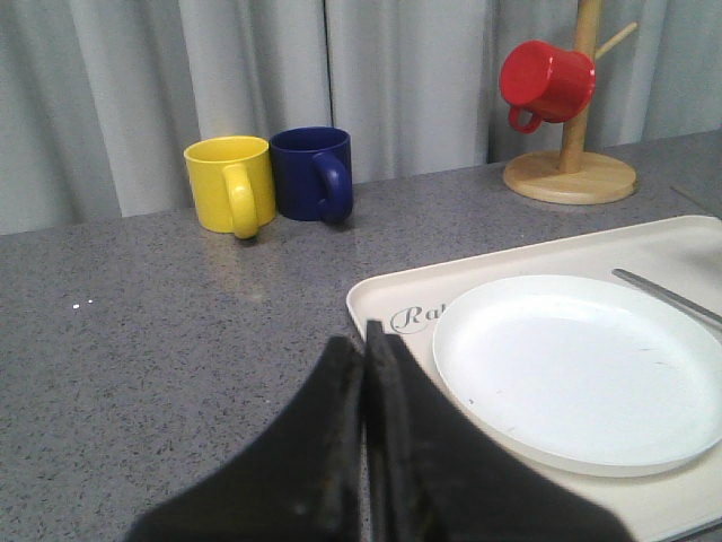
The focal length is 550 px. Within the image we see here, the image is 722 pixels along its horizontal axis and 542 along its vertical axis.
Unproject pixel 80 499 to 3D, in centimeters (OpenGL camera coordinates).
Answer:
(-15.5, -13.9, -30.7)

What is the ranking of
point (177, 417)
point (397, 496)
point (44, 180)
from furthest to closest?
point (44, 180) > point (177, 417) > point (397, 496)

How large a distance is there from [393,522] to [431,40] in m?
0.63

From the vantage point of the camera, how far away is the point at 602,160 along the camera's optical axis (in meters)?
0.68

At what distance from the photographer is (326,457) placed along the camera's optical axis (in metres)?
0.07

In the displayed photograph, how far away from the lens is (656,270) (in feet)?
1.56

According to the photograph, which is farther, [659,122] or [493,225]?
[659,122]

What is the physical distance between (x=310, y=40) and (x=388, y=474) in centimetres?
58.4

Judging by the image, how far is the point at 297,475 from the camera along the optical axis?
2.55 inches

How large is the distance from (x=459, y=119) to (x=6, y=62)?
497mm

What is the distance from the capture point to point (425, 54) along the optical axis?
643 millimetres

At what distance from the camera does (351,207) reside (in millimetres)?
571

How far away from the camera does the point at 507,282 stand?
44.0 cm

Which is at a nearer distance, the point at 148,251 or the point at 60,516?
the point at 60,516

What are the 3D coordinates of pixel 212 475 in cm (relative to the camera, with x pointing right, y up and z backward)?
(-1.7, -2.7, -6.4)

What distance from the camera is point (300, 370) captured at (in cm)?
39.0

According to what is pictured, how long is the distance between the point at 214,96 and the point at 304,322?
300 mm

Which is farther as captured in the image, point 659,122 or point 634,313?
point 659,122

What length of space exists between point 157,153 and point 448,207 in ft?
1.09

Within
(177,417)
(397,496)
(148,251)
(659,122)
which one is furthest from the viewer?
(659,122)

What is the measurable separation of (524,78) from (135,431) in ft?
1.52

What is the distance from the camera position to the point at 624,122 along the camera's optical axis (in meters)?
0.76

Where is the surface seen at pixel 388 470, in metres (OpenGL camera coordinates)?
(0.004, -0.033, -0.082)
